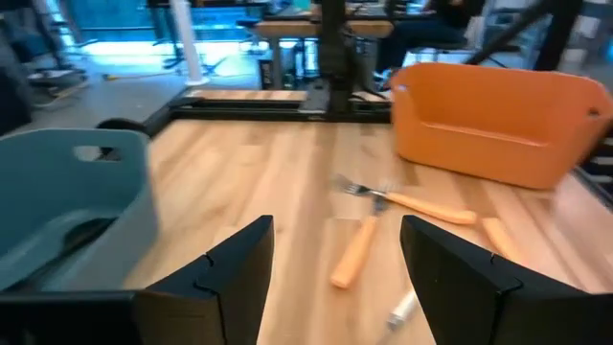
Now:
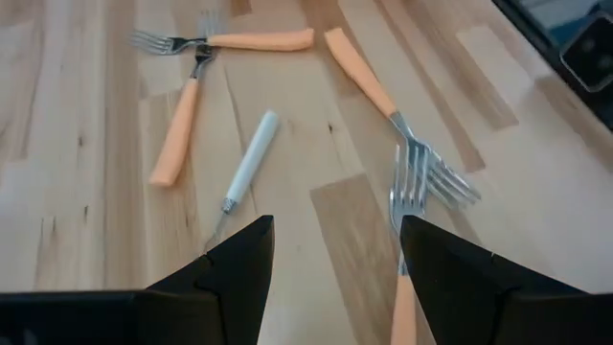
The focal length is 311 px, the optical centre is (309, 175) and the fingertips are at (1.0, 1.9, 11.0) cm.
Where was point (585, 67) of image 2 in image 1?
out of view
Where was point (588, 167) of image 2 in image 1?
out of view
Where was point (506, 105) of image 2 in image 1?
out of view
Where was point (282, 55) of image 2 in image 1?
[444, 223]
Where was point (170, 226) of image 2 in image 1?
[336, 321]
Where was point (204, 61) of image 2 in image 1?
[381, 207]
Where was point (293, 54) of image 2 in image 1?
[453, 225]
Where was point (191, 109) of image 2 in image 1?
[369, 237]
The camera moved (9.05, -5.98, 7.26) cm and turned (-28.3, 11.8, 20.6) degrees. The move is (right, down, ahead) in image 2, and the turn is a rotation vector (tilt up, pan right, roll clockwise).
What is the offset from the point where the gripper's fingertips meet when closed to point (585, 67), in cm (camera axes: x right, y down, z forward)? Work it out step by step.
In image 1: out of view, so can't triangulate
Estimated depth ≈ 24.1 cm
Right of the camera ≈ 21.7 cm
Down from the camera ≈ -8.5 cm
Offset = (right, down, depth) - fingertips = (21.7, -8.5, 24.1) - (1.0, 1.9, 11.0) = (20.7, -10.4, 13.1) cm
Between the fingers? no
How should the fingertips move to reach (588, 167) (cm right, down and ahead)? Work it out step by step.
In image 1: out of view, so can't triangulate
Estimated depth ≈ 22.3 cm
Right of the camera ≈ 20.3 cm
Down from the camera ≈ -0.6 cm
Offset = (right, down, depth) - fingertips = (20.3, -0.6, 22.3) - (1.0, 1.9, 11.0) = (19.3, -2.5, 11.3) cm
Between the fingers? no
